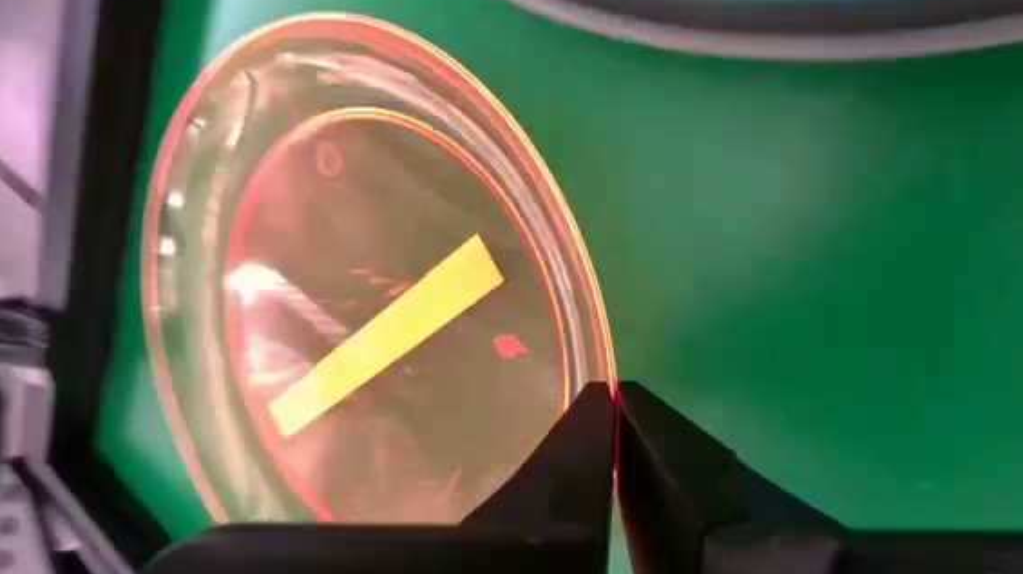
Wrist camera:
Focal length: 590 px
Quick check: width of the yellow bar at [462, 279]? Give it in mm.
Maybe 12 mm.
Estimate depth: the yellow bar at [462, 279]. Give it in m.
About 0.142 m.
